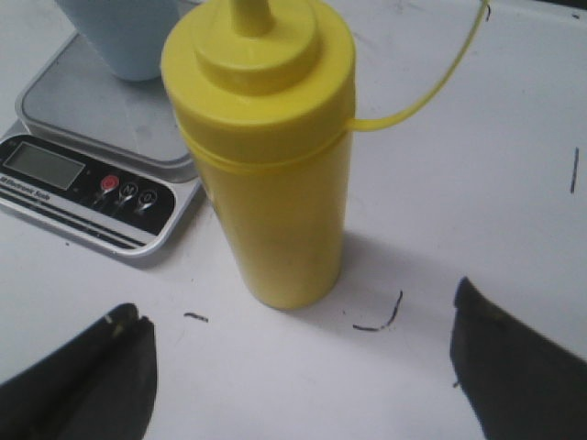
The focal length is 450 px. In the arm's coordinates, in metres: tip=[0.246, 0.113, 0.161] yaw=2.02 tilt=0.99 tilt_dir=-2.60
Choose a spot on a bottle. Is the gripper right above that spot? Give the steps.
Bottle: at (258, 71)
Going straight down, the gripper lands at: (337, 429)
Error right in the image ≈ -0.004 m
Error up in the image ≈ 0.061 m
Image right, in the arm's axes = (cos(yaw), sin(yaw)) = (cos(2.02), sin(2.02)) = (-0.434, 0.901)
Image up, in the arm's axes = (-sin(yaw), cos(yaw)) = (-0.901, -0.434)
Move = error right × image right + error up × image up = -0.004 × (-0.434, 0.901) + 0.061 × (-0.901, -0.434) = (-0.053, -0.030) m
New position = tip + move = (0.246, 0.113) + (-0.053, -0.030) = (0.193, 0.083) m
Length of the move = √((-0.053)² + (-0.030)²) = 0.061 m
Lined up (within 0.02 m)? 0.061 ≥ 0.02, so no
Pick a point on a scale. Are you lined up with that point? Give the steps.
Scale: at (96, 165)
Going straight down, the gripper lands at: (337, 429)
Error right in the image ≈ -0.141 m
Error up in the image ≈ 0.158 m
Image right, in the arm's axes = (cos(yaw), sin(yaw)) = (cos(2.02), sin(2.02)) = (-0.434, 0.901)
Image up, in the arm's axes = (-sin(yaw), cos(yaw)) = (-0.901, -0.434)
Move = error right × image right + error up × image up = -0.141 × (-0.434, 0.901) + 0.158 × (-0.901, -0.434) = (-0.081, -0.196) m
New position = tip + move = (0.246, 0.113) + (-0.081, -0.196) = (0.165, -0.083) m
Length of the move = √((-0.081)² + (-0.196)²) = 0.212 m
Lined up (within 0.02 m)? 0.212 ≥ 0.02, so no
